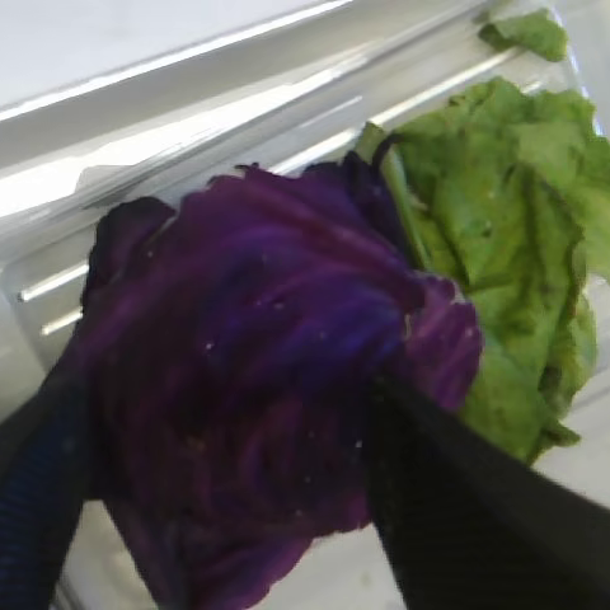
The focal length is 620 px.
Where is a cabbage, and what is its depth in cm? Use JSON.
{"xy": [244, 317], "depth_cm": 13.1}
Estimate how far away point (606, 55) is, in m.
0.185
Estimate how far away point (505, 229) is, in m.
0.180
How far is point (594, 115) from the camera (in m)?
0.184
